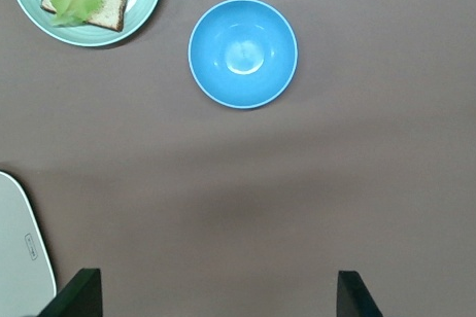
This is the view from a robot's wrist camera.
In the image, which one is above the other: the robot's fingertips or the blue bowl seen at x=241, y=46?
the blue bowl seen at x=241, y=46
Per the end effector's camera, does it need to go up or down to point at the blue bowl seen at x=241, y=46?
up
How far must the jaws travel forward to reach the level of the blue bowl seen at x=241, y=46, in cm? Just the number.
37.8
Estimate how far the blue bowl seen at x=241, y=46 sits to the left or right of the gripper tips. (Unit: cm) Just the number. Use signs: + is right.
+0.3
